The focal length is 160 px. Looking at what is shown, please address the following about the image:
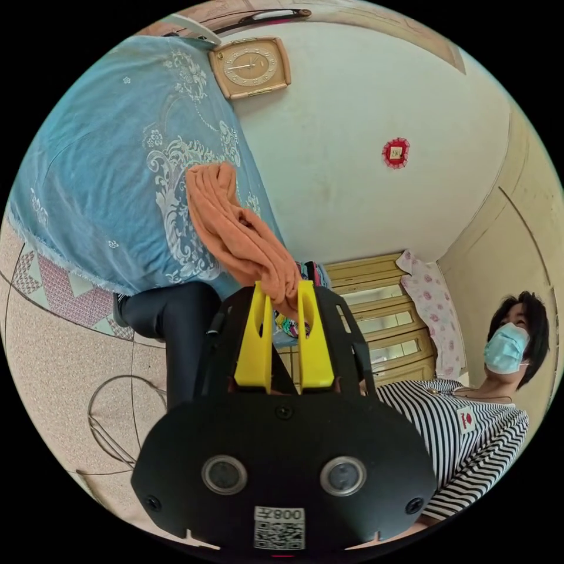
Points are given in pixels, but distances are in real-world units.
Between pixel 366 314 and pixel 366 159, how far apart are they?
176.1 centimetres

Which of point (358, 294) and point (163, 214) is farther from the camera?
point (358, 294)

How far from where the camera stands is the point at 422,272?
1.926 meters

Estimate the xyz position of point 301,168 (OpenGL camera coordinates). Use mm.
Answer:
(137, 945, -1130)

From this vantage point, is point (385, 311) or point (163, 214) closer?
point (163, 214)

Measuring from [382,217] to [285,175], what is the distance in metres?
1.202

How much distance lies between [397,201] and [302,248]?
1285mm

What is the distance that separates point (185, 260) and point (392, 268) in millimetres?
2538

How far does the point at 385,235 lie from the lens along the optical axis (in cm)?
188.0

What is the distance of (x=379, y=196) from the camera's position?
1.355 metres

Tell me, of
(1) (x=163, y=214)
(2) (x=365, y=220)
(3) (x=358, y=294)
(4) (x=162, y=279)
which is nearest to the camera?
(1) (x=163, y=214)

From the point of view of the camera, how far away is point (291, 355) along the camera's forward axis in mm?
1981

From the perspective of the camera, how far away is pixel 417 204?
138.0 cm

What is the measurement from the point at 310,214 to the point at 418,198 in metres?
1.271

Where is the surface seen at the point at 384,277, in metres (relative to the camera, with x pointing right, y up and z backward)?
(1.422, 0.122, -2.080)

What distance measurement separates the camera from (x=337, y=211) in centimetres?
155.7

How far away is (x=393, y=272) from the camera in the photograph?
2.070 m

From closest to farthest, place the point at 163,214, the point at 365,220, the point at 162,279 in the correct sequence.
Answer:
the point at 163,214
the point at 162,279
the point at 365,220

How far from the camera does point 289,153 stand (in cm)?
100.1

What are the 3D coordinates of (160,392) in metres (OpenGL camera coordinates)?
(-0.694, -0.596, -0.645)

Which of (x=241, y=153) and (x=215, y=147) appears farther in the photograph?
(x=241, y=153)

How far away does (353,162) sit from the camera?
1060 millimetres

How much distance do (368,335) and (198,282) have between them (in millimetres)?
2057
